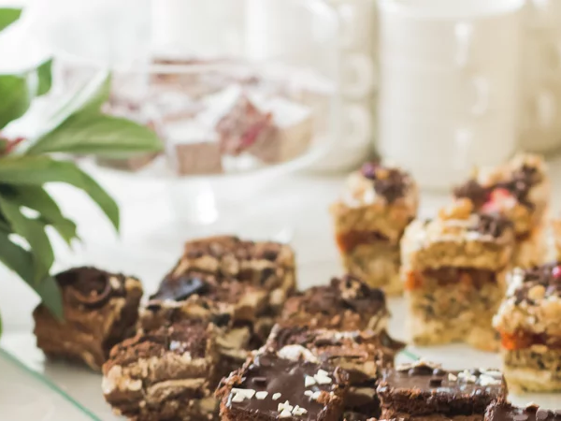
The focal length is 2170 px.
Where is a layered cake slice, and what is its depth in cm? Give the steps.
Position in the image: (456, 276)
Edge pixels: (448, 342), (466, 200)
Size in the image = √((466 - 448)² + (342 - 200)²) = 143 px
Actual size ≈ 7.5 cm
Distance = focal length · actual size / size in the image = 2170 · 7.5 / 143 = 113.8 cm
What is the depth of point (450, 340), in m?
1.158
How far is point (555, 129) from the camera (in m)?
1.435
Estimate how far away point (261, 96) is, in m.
1.266
